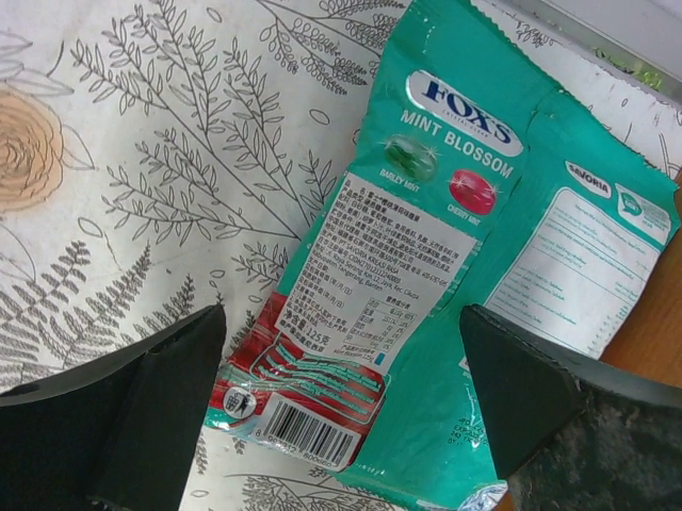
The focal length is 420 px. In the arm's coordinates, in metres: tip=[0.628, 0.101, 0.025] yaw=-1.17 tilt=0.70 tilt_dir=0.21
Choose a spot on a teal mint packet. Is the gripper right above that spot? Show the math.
Teal mint packet: at (405, 213)
Going straight down, the gripper lands at: (342, 312)
Error right in the picture ≈ 0.019 m
Error up in the picture ≈ 0.035 m
Picture right, in the arm's axes = (cos(yaw), sin(yaw)) = (cos(-1.17), sin(-1.17)) = (0.390, -0.921)
Picture up, in the arm's axes = (-sin(yaw), cos(yaw)) = (0.921, 0.390)
Move = error right × picture right + error up × picture up = 0.019 × (0.390, -0.921) + 0.035 × (0.921, 0.390) = (0.040, -0.004) m
Target = tip + move = (0.628, 0.101) + (0.040, -0.004) = (0.668, 0.097) m
Length of the move = √(0.040² + (-0.004)²) = 0.040 m
Lined up (within 0.02 m)? 0.040 ≥ 0.02, so no
